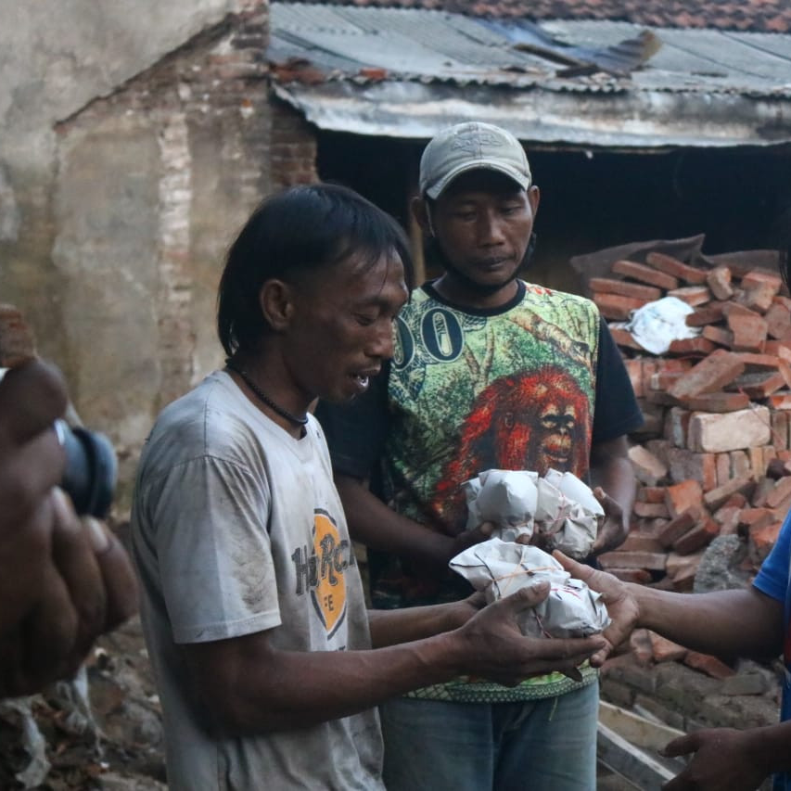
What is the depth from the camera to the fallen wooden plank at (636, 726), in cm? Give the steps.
Edges: (599, 702), (683, 734)
Real span across the view: about 40.8 cm
Span in the image = sqrt((683 - 599)^2 + (734 - 702)^2) = 90 px
Focal length: about 1240 px
Distance = focal length * real span / span in the image = 1240 * 40.8 / 90 = 562.1 cm
